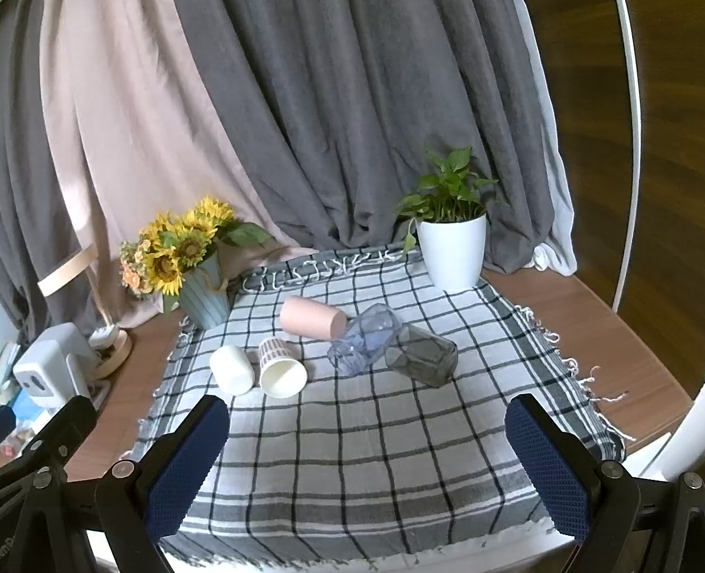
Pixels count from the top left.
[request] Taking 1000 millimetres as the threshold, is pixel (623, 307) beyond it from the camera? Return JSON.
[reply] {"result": false}
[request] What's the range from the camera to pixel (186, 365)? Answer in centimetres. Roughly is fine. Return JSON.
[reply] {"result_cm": 63}
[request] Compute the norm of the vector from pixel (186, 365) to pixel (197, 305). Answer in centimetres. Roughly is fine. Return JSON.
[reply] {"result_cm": 14}
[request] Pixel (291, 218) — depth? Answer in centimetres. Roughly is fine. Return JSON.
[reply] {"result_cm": 82}
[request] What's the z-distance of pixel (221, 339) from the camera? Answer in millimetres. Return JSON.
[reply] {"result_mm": 687}
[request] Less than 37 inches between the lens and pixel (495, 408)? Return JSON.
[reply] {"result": true}
